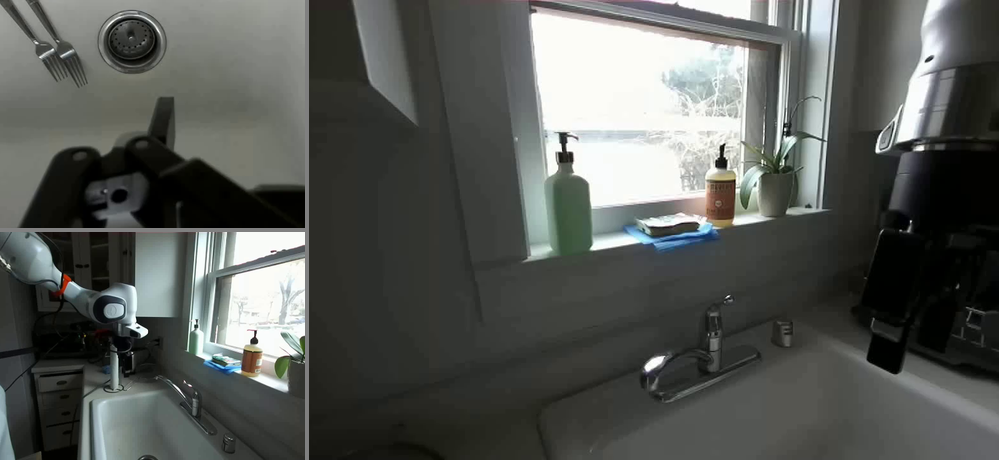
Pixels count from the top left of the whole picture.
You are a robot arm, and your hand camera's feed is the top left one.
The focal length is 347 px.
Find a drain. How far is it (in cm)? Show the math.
Pixel: (131, 41)
Edge pixels: (97, 41), (165, 41)
Span in the image = 165 - 97 = 68 px
True span ~ 11.3 cm
Distance = focal length * true span / span in the image = 347 * 11.3 / 68 = 57.7 cm
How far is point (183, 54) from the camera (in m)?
0.62
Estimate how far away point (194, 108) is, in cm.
65.5
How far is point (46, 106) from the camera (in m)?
0.60
